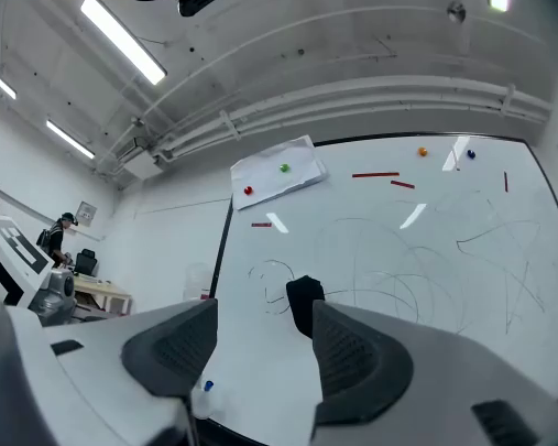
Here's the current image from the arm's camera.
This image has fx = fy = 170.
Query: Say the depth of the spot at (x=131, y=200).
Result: about 113.8 inches
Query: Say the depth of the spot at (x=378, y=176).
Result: about 16.5 inches
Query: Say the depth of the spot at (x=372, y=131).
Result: about 56.8 inches
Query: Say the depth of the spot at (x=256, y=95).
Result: about 61.9 inches
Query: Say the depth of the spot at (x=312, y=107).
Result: about 52.5 inches
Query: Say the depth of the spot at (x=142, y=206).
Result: about 100.4 inches
